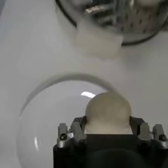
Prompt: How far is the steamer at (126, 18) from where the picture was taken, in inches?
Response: 12.3

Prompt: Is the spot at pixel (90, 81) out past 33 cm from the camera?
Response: Yes.

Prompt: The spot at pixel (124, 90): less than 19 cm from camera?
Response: No.

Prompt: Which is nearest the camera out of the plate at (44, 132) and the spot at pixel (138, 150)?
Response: spot at pixel (138, 150)

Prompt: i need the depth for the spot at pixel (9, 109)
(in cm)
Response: 42.9

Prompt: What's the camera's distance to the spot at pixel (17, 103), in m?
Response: 0.432

